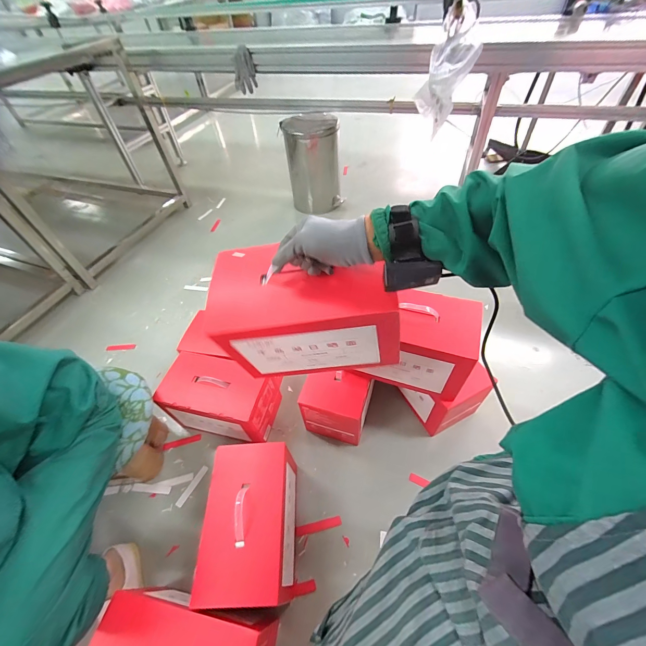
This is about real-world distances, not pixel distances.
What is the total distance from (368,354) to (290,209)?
1.645 m

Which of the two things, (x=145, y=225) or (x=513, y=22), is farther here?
(x=145, y=225)

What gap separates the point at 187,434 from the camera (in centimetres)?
103.2

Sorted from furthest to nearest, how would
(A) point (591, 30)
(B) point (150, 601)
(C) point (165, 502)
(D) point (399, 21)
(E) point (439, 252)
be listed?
(D) point (399, 21) > (A) point (591, 30) > (C) point (165, 502) > (B) point (150, 601) > (E) point (439, 252)

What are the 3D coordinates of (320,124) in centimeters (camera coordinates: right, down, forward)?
(-1.3, -111.4, 172.6)

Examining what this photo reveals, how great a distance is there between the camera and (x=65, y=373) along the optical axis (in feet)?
1.992

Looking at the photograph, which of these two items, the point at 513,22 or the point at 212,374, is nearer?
the point at 212,374

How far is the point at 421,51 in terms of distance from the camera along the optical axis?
1167mm

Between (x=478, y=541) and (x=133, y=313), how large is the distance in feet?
5.274

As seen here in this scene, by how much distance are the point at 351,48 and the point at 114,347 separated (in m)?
1.587

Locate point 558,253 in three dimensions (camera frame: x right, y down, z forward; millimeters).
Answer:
(181, -53, 236)

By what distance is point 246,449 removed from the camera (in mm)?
743

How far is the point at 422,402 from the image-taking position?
914 millimetres

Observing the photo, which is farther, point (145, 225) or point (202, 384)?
point (145, 225)

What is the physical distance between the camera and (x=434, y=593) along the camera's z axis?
12.96 inches

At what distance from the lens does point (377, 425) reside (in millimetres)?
968

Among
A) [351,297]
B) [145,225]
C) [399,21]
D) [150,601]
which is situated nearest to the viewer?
[351,297]

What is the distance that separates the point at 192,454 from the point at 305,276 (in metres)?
0.784

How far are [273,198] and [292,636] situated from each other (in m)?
2.064

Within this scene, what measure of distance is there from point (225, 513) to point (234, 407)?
252mm

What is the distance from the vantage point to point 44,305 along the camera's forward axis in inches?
58.13

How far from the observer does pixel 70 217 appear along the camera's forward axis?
202.5 cm

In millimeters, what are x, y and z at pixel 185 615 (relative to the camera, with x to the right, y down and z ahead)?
(-260, 553, 583)
